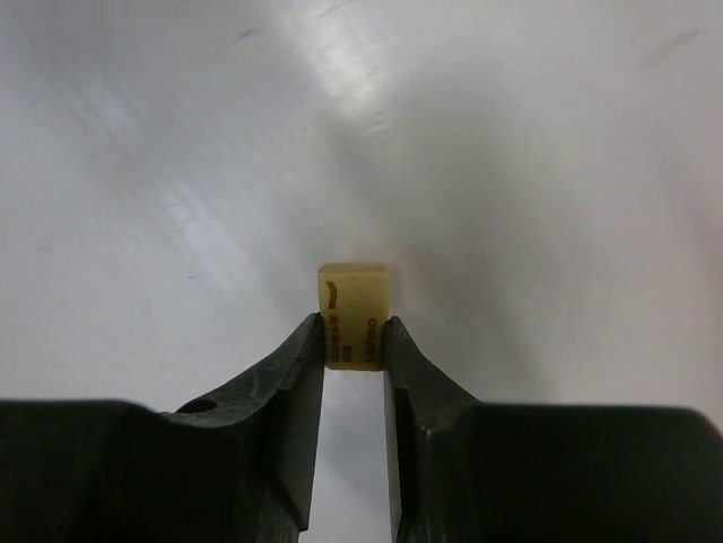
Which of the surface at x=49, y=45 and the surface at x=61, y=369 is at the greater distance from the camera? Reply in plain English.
The surface at x=61, y=369 is further.
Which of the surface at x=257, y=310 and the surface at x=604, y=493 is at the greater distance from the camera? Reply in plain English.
The surface at x=257, y=310 is further.
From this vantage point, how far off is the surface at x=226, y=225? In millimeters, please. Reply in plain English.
154 millimeters from the camera.
